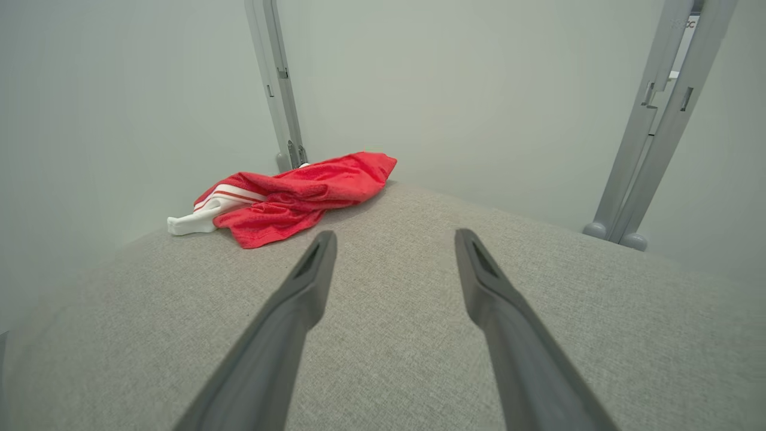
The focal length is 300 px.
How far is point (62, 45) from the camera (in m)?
0.57
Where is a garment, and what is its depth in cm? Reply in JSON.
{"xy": [299, 191], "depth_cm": 34.4}
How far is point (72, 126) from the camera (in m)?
0.62
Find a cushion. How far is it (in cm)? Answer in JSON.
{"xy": [538, 288], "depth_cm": 26.0}
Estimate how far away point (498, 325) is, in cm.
7.2
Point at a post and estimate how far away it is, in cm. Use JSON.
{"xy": [679, 23], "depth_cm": 39.8}
